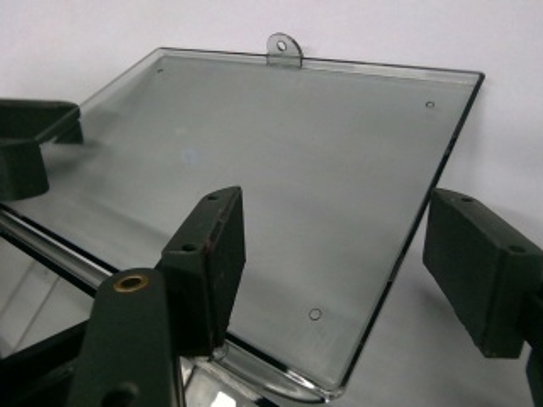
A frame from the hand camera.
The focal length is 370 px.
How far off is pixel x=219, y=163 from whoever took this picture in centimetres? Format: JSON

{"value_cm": 17.3}

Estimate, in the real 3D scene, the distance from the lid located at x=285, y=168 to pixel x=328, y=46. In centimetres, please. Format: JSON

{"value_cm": 6.7}

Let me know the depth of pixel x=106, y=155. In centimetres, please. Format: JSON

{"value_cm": 21.2}

